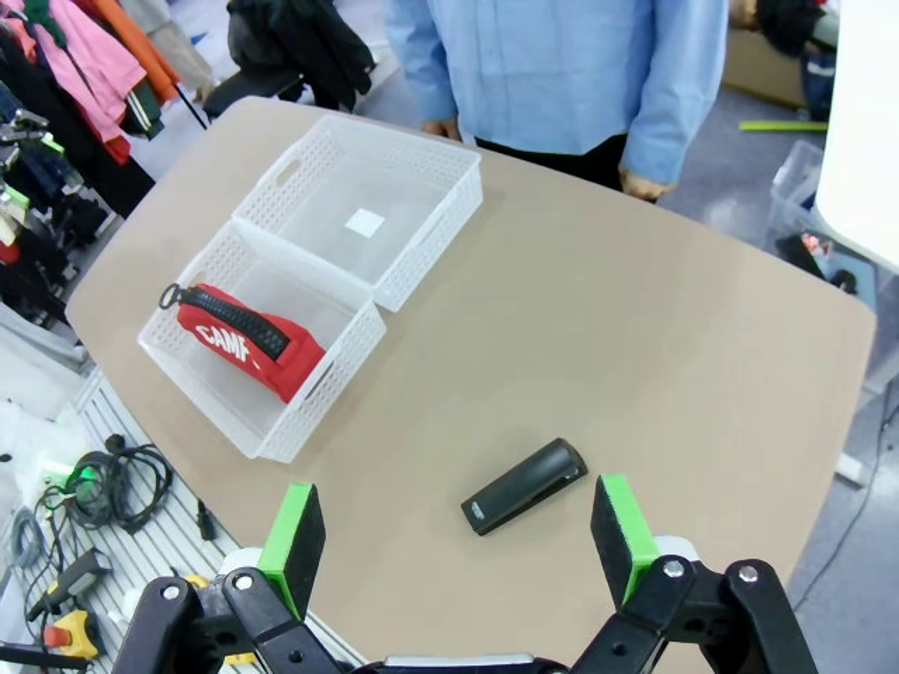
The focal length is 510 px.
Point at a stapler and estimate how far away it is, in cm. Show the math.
Location: (523, 486)
Edge pixels: (468, 522), (577, 452)
Size in pixels = sqrt((577 - 468)^2 + (522 - 452)^2) = 130 px
Actual size: about 11.5 cm
Depth = focal length * actual size / size in pixels = 510 * 11.5 / 130 = 45.1 cm
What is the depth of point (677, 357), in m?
0.49
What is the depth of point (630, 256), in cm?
55.2
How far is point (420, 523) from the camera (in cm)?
48.4
